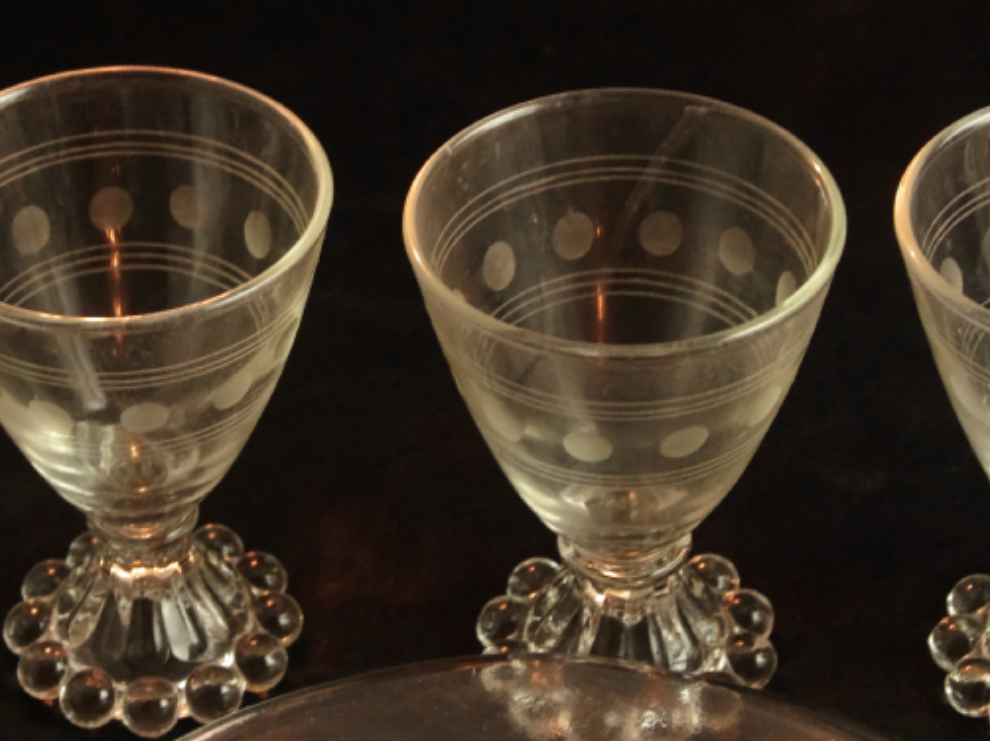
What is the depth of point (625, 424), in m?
0.721
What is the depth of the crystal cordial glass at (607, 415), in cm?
75.5
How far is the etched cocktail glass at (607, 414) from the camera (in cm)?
75.5
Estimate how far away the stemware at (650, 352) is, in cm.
75.5
